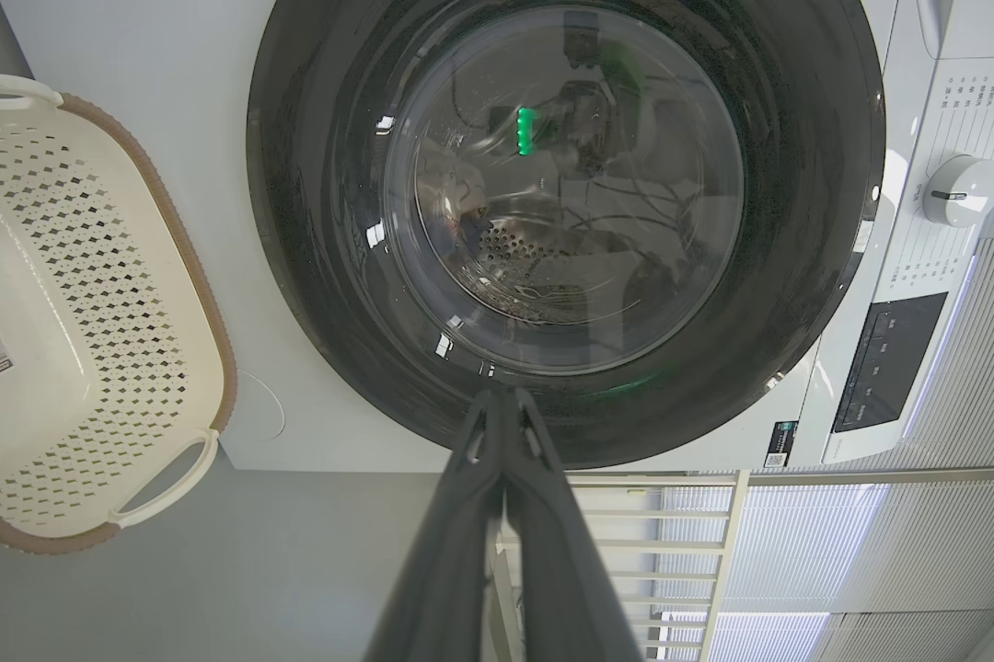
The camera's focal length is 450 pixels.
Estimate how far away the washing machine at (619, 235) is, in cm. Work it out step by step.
Actual size ≈ 57.1 cm
Opposite edges: (260, 235), (976, 235)
Apparent size = 976 - 260 = 716 px
Distance from the camera = focal length * actual size / apparent size = 450 * 57.1 / 716 = 35.9 cm
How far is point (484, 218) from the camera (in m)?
0.373
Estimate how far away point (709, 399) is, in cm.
37.5
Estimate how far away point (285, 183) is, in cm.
32.5
